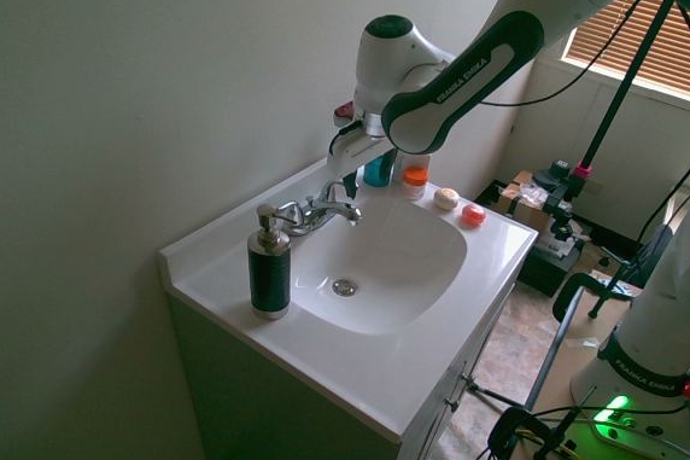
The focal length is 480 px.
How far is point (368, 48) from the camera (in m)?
0.70
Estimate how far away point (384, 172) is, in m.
0.99
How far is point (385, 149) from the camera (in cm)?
90.3
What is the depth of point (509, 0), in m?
0.56
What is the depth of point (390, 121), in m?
0.69
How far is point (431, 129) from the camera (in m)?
0.67
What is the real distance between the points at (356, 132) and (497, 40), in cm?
31.5
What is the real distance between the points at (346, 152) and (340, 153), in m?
0.01
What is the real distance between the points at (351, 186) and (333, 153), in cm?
11.1
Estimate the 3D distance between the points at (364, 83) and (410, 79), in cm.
8.2
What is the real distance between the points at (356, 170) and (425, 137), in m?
0.25
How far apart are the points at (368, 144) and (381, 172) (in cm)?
14.4
